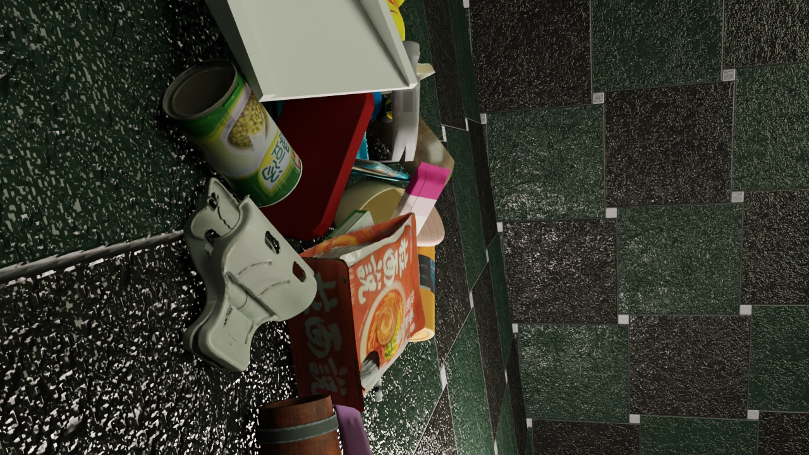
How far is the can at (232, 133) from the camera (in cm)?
49.7
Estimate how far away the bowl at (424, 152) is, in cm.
97.1
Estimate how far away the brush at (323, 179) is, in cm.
57.5
